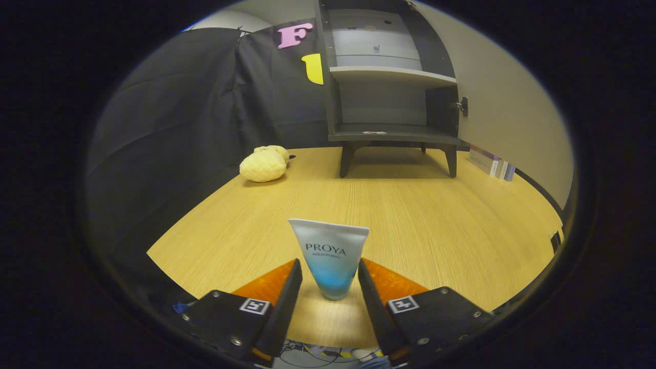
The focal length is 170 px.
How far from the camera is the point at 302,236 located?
0.11 m

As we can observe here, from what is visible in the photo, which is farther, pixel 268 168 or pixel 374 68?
pixel 268 168

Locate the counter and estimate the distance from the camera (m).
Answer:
(410, 214), 0.291 m

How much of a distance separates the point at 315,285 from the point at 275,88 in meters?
0.93

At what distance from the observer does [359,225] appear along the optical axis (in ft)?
0.92

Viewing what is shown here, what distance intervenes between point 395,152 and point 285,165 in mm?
415

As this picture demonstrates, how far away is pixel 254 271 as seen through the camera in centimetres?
20.1

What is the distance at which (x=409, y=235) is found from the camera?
246 millimetres

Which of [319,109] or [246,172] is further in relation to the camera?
[319,109]

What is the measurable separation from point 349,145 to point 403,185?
17.5 cm

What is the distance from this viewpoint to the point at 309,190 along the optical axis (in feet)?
1.30

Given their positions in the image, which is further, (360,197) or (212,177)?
(212,177)

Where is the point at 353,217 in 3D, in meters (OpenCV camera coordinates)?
(0.040, 0.054, 0.301)

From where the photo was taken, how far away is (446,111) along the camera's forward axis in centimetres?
36.2

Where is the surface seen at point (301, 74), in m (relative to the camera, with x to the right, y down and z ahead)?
(-0.148, -0.649, 0.615)

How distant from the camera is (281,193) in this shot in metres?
0.39

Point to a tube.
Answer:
(329, 256)

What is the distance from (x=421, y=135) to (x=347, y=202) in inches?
10.59

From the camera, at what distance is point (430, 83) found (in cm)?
32.8
